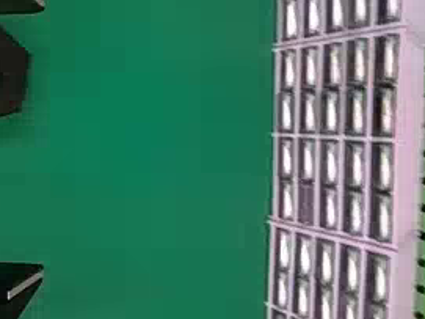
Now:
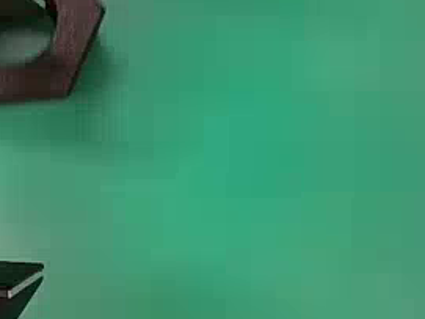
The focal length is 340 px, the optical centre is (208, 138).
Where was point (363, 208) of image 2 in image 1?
[207, 145]
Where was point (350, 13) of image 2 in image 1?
[179, 20]
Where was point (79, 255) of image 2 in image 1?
[31, 210]
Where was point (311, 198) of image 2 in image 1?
[173, 145]
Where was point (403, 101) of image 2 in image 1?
[222, 73]
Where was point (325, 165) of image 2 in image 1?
[179, 123]
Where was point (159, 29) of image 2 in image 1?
[54, 51]
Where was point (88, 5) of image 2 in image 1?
[19, 53]
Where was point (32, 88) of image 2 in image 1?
out of view
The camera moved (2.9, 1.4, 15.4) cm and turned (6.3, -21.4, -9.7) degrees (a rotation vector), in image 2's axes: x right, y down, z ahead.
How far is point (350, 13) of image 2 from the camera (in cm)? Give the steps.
Match in image 1: (179, 20)
Lens distortion: small
Without the rotation = (179, 20) rotated by (-6.3, 21.4, 9.7) degrees = (325, 64)
Disparity in y = 64 - 13 = 51 px
Pixels from centre = 64 - 138 = -74 px
Depth = (focal length · move down - pixels from centre · move ahead) / disparity = (340 · 1.4 - (-74) · 15.4) / 51 = (476 - (-1139.6)) / 51 = 1615.6 / 51 = 31.7 cm
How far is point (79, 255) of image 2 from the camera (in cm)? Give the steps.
Match in image 1: (31, 210)
Lens distortion: small
Without the rotation = (31, 210) rotated by (-6.3, 21.4, 9.7) degrees = (158, 221)
Disparity in x = 158 - 79 = 79 px
Pixels from centre = 158 - 208 = -50 px
Depth = (focal length · move right - pixels from centre · move ahead) / disparity = (340 · 2.9 - (-50) · 15.4) / 79 = (986 - (-770)) / 79 = 1756 / 79 = 22.2 cm
